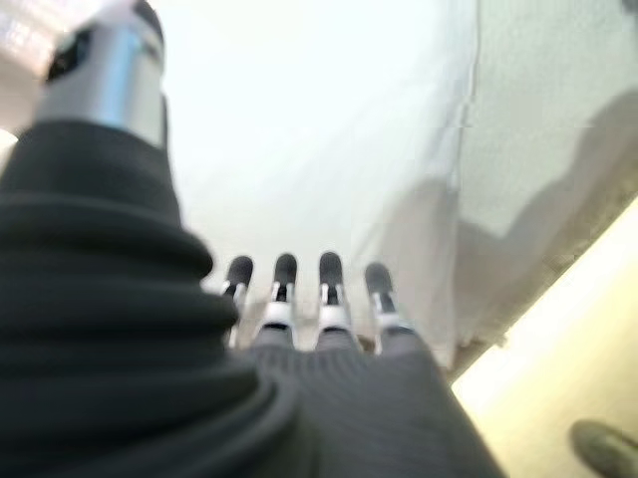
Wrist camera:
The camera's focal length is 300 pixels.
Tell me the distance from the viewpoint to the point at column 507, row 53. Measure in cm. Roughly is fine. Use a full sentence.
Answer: The point at column 507, row 53 lies at roughly 35 centimeters from the camera.
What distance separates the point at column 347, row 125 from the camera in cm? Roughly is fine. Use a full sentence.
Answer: From the viewpoint of this photo, the point at column 347, row 125 is 38 centimeters away.
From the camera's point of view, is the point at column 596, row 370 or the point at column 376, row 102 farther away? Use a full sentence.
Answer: In this photo, of the point at column 376, row 102 and the point at column 596, row 370, the more distant one is the point at column 596, row 370.
